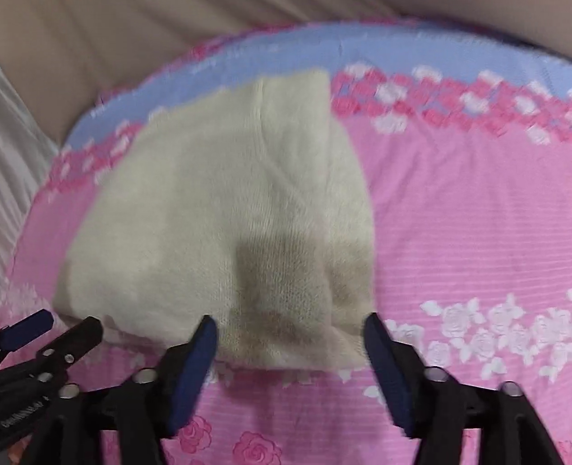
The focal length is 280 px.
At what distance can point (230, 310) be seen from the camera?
0.154 metres

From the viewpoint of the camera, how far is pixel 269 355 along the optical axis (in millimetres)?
147

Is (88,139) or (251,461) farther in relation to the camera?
(88,139)

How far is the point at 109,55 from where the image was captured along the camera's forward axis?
1.365ft

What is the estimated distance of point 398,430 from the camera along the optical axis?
13.6 centimetres

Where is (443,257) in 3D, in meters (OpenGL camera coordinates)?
(0.122, -0.018, -0.191)

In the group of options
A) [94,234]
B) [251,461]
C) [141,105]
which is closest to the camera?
[251,461]

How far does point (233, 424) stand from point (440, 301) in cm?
17.2

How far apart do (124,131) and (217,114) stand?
238 millimetres

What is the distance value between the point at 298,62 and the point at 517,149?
1.006ft

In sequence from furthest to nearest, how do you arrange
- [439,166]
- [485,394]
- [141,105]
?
[141,105], [439,166], [485,394]

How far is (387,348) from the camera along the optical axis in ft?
0.272

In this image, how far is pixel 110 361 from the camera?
21.4 cm

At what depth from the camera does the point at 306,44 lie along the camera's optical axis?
364 millimetres

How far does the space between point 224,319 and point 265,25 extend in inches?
20.95

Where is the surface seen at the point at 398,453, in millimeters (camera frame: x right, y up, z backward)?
(74, -142, -128)

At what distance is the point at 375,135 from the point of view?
0.266 m

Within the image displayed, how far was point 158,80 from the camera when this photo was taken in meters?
0.451

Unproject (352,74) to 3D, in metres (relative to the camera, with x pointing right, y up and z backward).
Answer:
(0.083, 0.204, -0.309)

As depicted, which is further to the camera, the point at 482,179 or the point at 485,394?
the point at 482,179

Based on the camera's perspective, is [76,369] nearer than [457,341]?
No

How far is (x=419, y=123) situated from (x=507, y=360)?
24.4 centimetres

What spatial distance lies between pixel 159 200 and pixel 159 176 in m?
0.027
